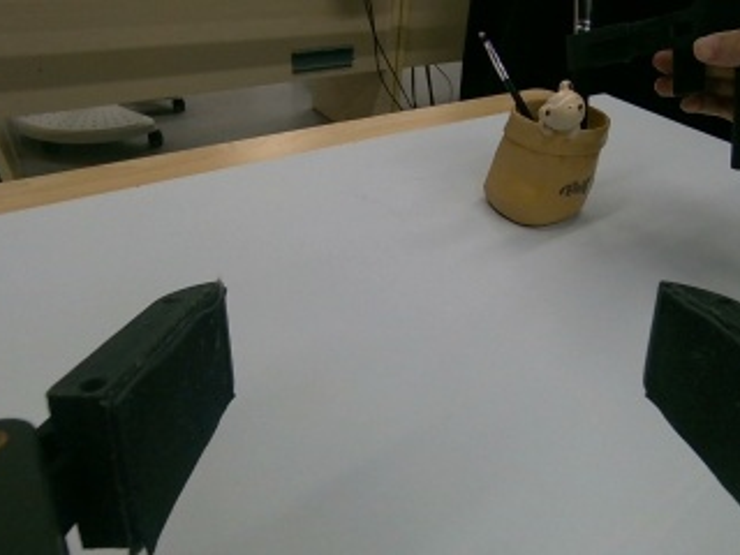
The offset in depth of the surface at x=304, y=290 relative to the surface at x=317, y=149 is -199 millimeters.
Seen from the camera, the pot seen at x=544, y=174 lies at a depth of 360 millimeters.
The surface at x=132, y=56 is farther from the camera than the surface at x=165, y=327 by 1221 millimeters.
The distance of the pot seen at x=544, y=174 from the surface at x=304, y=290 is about 192 millimeters.
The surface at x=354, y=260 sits 341 millimeters from the camera.
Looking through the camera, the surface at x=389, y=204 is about 404 millimeters away.
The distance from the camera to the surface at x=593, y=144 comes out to 354 millimeters.
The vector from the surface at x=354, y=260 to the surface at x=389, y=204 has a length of 82 millimeters.
